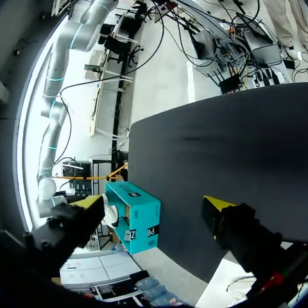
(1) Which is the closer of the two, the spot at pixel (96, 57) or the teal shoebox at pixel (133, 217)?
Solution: teal shoebox at pixel (133, 217)
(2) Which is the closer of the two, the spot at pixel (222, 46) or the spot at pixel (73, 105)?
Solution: spot at pixel (222, 46)
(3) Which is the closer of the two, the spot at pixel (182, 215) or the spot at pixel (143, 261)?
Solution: spot at pixel (182, 215)
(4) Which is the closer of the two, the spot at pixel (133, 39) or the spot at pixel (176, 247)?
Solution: spot at pixel (176, 247)
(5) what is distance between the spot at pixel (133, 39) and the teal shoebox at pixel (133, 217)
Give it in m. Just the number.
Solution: 4.21
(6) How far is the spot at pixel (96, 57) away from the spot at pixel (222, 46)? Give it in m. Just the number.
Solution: 3.63
